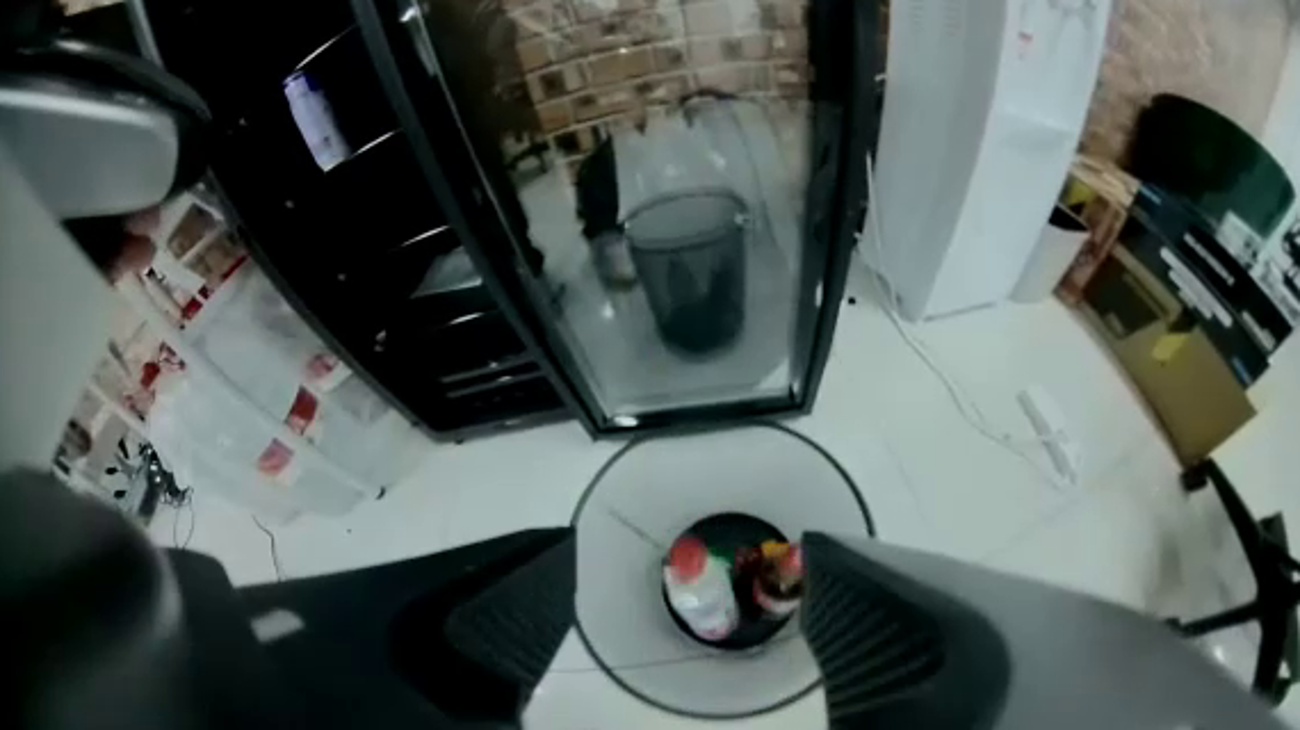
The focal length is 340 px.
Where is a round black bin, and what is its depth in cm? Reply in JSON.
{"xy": [687, 238], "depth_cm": 34.1}
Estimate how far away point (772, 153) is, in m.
0.280
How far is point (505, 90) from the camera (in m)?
0.214
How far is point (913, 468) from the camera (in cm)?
48.6
